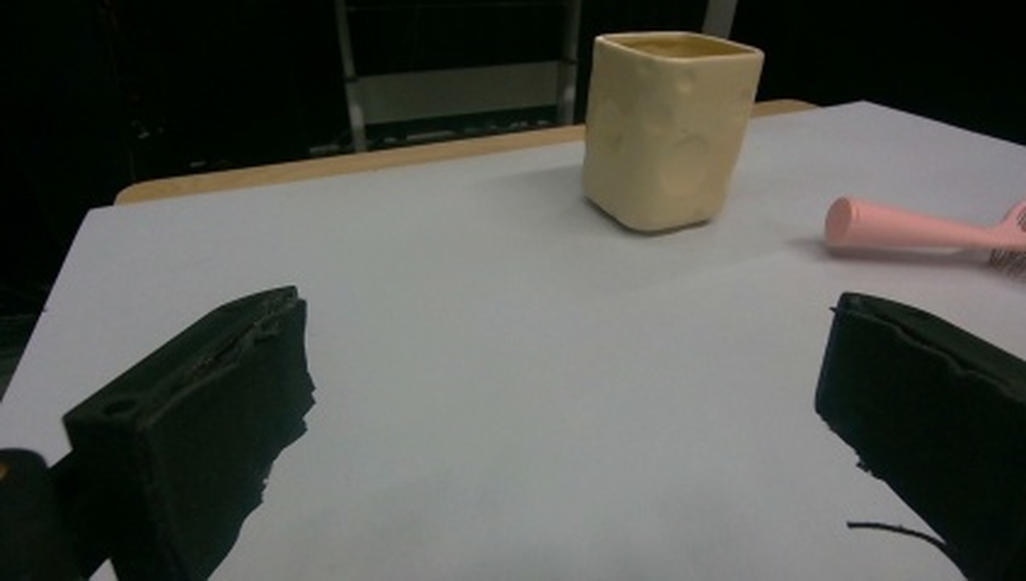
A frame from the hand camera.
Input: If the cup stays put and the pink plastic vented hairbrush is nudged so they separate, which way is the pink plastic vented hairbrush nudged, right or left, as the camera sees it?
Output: Right
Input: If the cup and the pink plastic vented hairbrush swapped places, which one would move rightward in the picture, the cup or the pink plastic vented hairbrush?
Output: The cup
